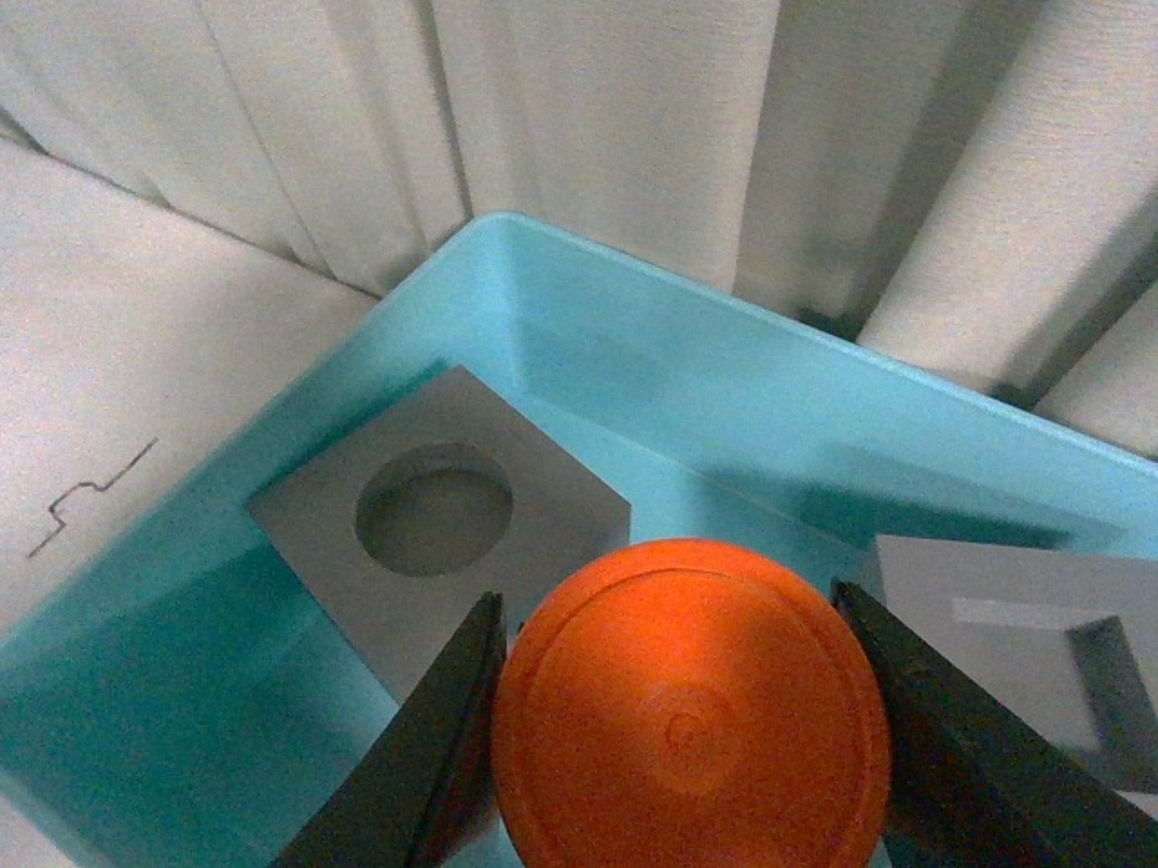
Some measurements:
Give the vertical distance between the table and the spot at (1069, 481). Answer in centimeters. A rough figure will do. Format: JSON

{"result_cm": 8}

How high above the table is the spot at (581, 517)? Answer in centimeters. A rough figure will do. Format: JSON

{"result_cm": 8}

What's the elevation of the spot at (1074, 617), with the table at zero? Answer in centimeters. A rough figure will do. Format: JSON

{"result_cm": 8}

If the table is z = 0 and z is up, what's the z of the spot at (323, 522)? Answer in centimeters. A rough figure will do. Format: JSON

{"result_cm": 9}

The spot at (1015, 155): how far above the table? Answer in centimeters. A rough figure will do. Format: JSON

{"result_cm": 17}

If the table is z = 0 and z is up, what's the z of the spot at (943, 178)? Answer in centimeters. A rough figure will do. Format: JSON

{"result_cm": 15}

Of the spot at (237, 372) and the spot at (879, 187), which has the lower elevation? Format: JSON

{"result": "spot at (237, 372)"}

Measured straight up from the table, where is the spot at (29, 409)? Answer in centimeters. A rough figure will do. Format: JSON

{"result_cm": 0}

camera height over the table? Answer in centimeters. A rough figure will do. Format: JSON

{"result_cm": 27}

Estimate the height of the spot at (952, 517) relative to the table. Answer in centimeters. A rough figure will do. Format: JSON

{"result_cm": 4}

